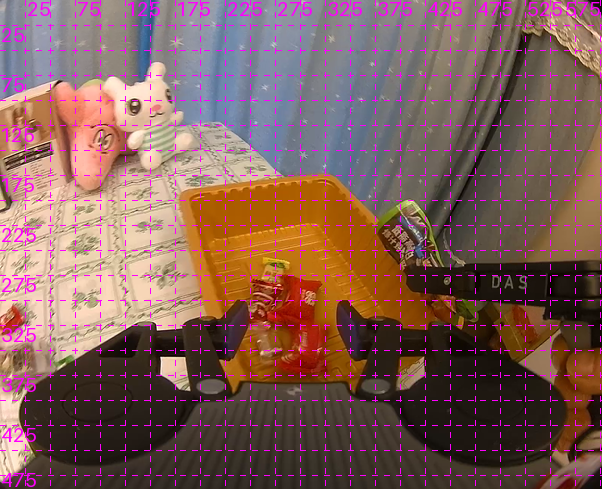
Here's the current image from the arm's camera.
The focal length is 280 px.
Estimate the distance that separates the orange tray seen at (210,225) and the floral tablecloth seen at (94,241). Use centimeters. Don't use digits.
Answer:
Sixteen centimetres
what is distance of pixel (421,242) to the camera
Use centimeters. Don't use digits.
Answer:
Twenty centimetres
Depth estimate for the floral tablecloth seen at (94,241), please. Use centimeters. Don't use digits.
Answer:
Thirty centimetres
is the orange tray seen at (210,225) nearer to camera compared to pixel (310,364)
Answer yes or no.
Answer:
No
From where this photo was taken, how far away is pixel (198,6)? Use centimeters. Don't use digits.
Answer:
Forty-four centimetres
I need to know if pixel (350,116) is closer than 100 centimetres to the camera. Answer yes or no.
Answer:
Yes
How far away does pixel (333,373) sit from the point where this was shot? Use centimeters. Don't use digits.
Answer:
Twenty-four centimetres
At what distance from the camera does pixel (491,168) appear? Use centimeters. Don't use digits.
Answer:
Eighty-five centimetres
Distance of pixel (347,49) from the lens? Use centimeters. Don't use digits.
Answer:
Sixty-four centimetres
